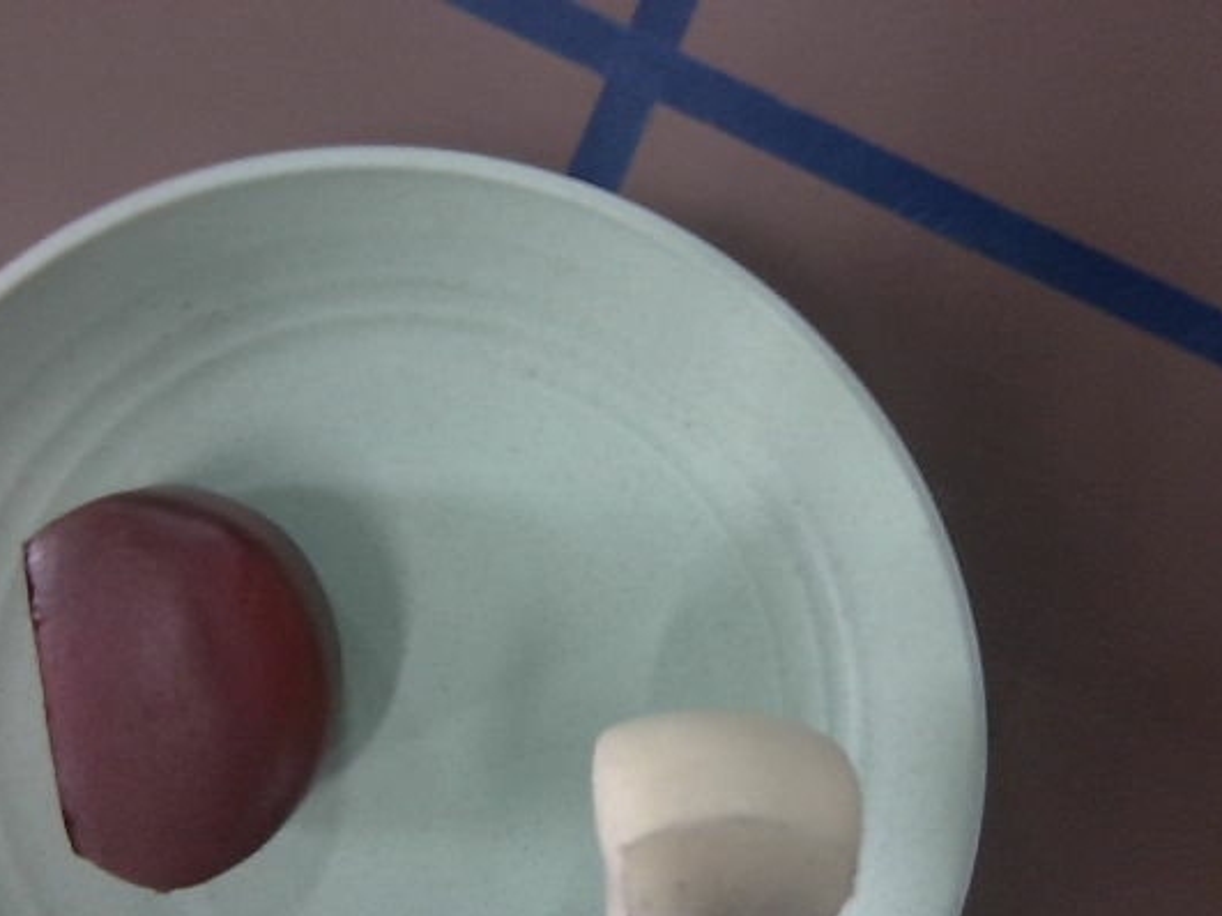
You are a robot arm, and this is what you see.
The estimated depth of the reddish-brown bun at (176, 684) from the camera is 171 millimeters.
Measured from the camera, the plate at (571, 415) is 195 millimeters away.
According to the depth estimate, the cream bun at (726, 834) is 138 millimeters from the camera.
